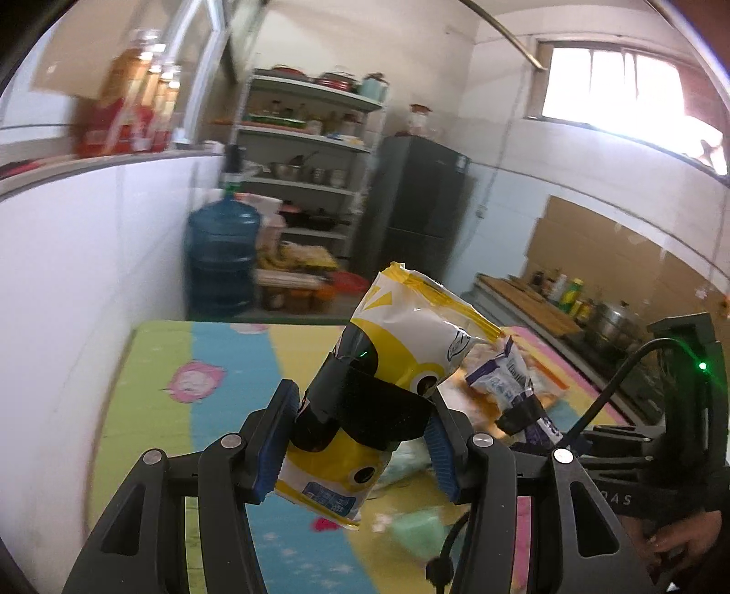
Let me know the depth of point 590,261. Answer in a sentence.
Relative to the camera, point 590,261 sits at a depth of 1245mm.
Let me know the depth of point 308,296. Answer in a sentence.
Relative to the camera, point 308,296 sits at a depth of 1099mm.
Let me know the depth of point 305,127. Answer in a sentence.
Relative to the camera, point 305,127 sits at a depth of 1815mm.
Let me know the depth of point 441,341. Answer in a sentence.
Relative to the camera, point 441,341 sits at a depth of 92mm.
